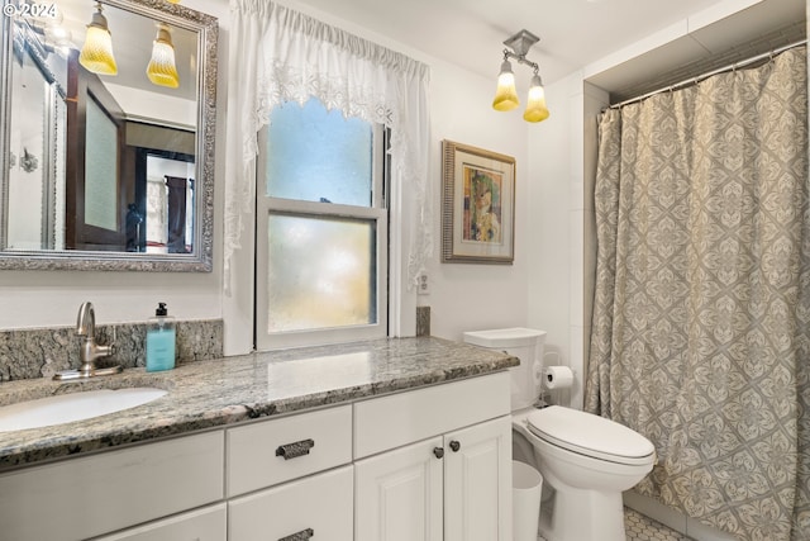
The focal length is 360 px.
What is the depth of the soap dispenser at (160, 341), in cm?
112.3
